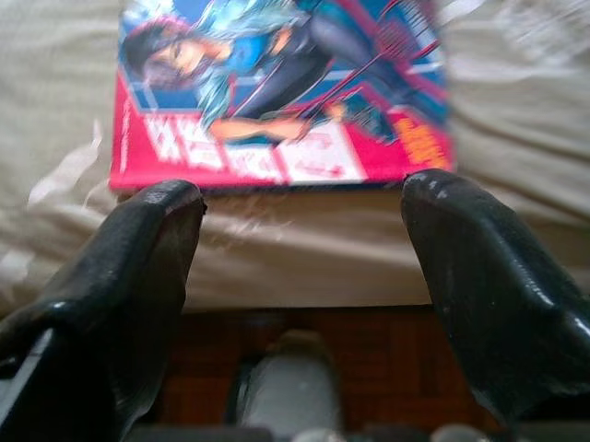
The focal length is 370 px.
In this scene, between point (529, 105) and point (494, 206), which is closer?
point (494, 206)

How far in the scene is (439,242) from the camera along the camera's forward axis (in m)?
0.080

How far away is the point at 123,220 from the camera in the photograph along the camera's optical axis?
67 millimetres

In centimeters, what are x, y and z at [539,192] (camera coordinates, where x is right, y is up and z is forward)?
(14.9, 1.4, 21.8)

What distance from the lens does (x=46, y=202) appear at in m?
0.239

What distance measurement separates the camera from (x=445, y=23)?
239 mm

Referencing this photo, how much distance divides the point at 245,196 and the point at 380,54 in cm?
12.7

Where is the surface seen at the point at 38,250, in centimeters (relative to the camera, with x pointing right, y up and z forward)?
(-16.8, -2.3, 24.4)

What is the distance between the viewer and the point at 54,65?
0.251 m

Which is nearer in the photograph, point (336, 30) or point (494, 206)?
point (494, 206)

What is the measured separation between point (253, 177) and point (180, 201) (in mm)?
148

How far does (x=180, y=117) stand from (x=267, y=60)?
0.069m

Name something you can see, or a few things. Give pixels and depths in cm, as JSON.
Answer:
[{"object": "book", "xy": [277, 92], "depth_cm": 23.7}]

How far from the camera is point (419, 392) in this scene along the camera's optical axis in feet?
2.668

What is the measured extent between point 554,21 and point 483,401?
265 mm

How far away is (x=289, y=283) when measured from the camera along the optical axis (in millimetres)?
247

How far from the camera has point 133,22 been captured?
25.2cm

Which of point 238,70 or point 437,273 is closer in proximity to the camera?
point 437,273
